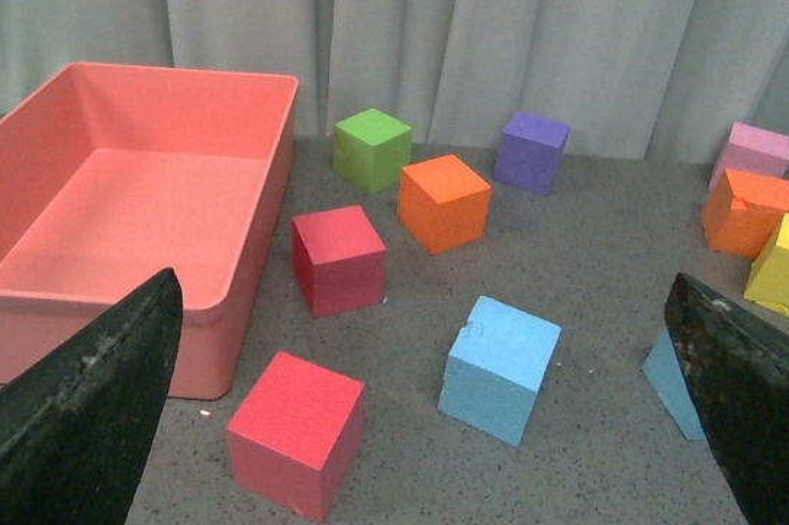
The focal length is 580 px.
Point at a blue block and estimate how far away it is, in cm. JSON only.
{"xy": [504, 347], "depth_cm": 37.2}
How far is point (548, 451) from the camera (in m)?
0.38
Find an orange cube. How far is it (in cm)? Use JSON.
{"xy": [746, 206], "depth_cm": 53.2}
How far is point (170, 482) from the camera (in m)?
0.35
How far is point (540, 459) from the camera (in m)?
0.37
